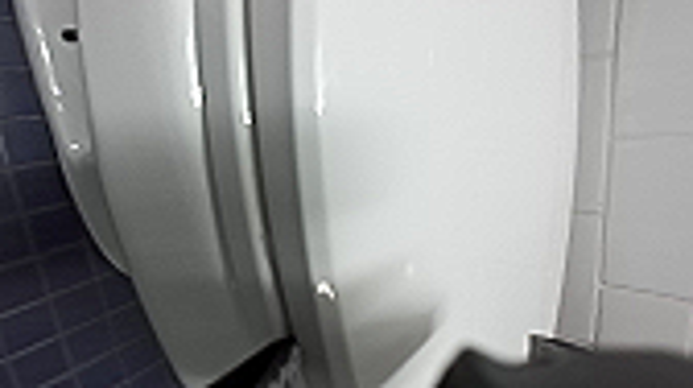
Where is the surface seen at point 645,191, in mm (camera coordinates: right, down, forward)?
(303, -13, 367)

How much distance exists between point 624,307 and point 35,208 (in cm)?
66.2

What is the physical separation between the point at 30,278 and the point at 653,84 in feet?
2.25

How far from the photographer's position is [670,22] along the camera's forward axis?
0.34 metres

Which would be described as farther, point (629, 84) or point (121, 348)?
point (121, 348)

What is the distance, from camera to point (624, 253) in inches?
15.25

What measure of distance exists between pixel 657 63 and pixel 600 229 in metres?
0.17

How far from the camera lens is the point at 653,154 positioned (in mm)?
358

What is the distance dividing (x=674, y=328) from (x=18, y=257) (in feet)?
2.30

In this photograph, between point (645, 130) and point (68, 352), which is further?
point (68, 352)

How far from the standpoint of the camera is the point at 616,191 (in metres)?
0.38

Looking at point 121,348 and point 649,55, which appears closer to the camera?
point 649,55

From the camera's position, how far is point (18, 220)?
1.342 feet

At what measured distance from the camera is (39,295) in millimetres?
427

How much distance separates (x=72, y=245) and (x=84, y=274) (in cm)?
4.0

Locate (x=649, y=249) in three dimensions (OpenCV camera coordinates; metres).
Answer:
(0.311, 0.046, 0.373)

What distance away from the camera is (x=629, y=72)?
0.36 m

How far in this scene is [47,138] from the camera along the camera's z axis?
1.388ft

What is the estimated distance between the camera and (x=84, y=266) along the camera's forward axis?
1.509ft

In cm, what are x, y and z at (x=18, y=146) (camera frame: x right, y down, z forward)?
(-35.5, -6.4, 40.5)

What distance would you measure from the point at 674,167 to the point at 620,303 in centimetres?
15.1
